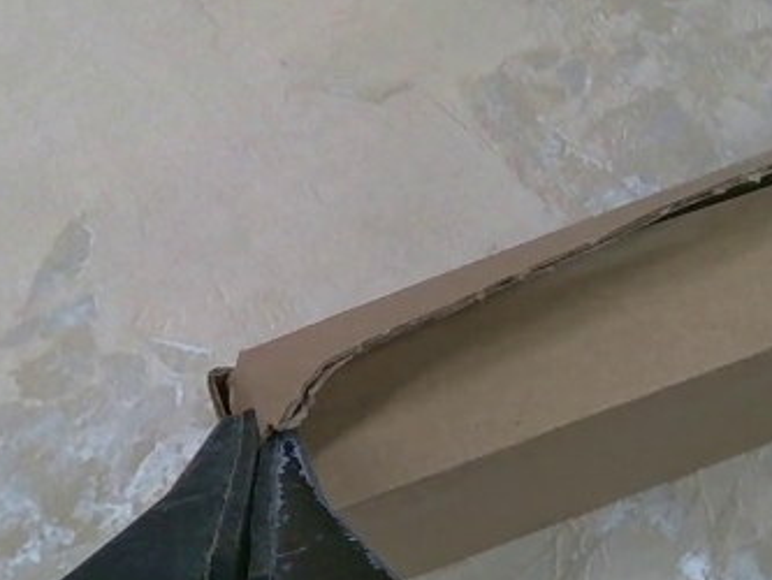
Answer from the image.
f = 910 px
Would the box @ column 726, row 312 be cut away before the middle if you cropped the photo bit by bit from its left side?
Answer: No
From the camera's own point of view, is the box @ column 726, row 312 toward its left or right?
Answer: Right
